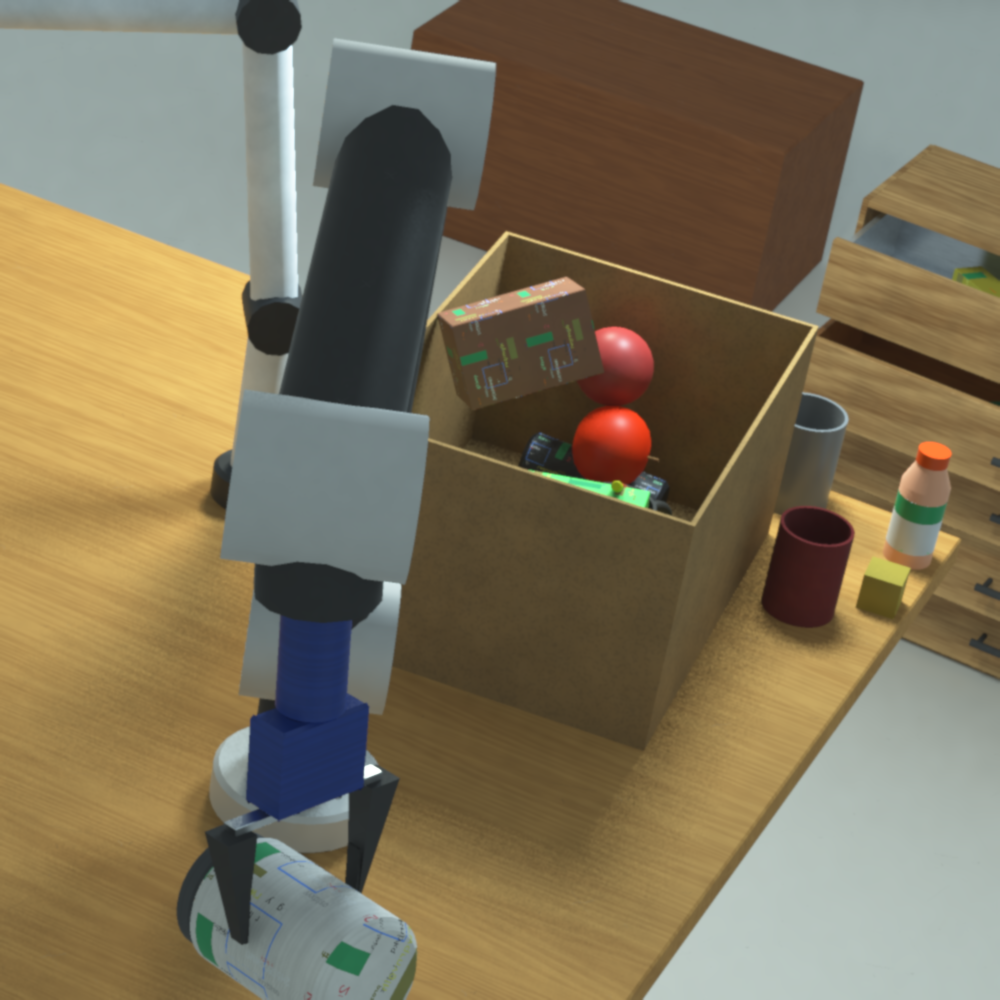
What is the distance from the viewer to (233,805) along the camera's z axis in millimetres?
2424

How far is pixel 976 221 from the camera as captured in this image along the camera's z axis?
165.07 inches

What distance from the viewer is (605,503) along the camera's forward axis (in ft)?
8.29

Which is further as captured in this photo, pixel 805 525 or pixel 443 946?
pixel 805 525

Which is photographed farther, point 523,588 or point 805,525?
point 805,525

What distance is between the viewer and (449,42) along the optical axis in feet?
16.79

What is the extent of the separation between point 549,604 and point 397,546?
2.508 ft

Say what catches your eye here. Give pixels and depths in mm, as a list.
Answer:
- cube (882, 587): 2848 mm
- jar (299, 932): 1942 mm

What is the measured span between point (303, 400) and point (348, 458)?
0.173 ft

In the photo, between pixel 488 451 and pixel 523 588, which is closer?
pixel 523 588

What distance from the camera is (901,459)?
165.88 inches

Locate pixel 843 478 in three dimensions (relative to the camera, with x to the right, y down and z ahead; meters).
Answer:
(0.461, -0.029, 4.268)

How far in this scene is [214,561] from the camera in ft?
9.05

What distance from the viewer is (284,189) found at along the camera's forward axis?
8.791ft

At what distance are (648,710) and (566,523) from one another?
0.578ft

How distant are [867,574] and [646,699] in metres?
0.34

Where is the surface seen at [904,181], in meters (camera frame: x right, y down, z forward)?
(0.543, -0.427, 4.266)

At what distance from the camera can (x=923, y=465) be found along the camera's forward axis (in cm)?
289.5
